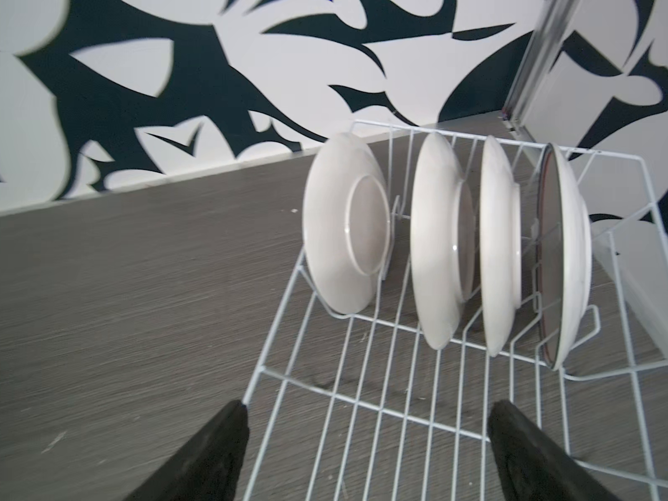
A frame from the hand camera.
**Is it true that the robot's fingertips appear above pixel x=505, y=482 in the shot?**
Yes.

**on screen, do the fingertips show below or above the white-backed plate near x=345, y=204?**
Below.

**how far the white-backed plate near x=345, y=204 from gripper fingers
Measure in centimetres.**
19.4 cm.

